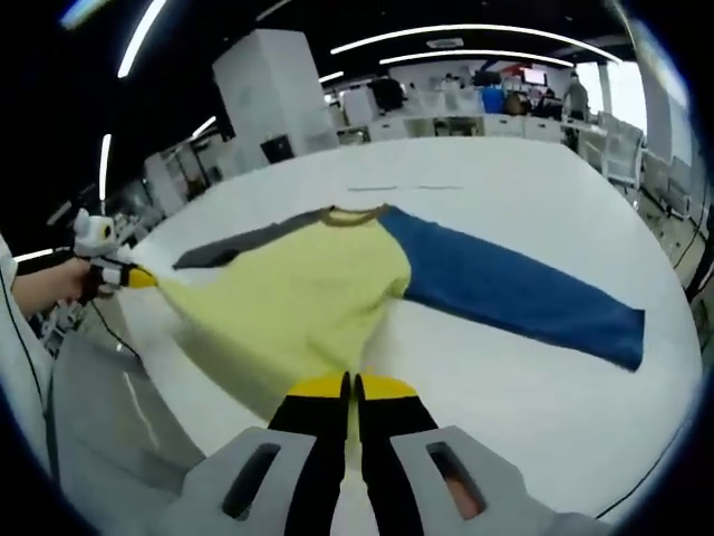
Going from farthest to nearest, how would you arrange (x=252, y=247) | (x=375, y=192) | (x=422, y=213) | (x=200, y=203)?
(x=200, y=203) → (x=375, y=192) → (x=252, y=247) → (x=422, y=213)

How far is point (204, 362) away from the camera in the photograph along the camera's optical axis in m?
0.25

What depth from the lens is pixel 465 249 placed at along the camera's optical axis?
0.928ft

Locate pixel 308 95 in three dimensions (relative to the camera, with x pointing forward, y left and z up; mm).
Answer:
(2584, 606, 2378)

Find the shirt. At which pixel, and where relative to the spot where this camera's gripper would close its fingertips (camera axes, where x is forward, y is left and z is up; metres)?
(301, 296), offset (0.156, 0.073, 0.021)

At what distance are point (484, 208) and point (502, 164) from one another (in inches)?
11.35

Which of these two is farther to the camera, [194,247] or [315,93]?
[315,93]

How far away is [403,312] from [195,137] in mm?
6819

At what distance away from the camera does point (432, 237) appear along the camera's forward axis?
0.32 metres

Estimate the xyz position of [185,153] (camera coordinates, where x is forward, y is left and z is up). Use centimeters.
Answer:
(452.0, 436.7, 301.0)

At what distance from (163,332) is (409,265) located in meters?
0.43

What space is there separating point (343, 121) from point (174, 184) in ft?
16.34

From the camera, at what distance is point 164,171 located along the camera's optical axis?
165.51 inches

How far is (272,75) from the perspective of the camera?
2043mm

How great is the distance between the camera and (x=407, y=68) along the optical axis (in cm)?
440.8

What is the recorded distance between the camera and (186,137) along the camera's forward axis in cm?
425.2

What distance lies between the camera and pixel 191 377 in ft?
0.75

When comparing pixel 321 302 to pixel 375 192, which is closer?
pixel 321 302

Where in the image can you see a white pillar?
(268, 84)
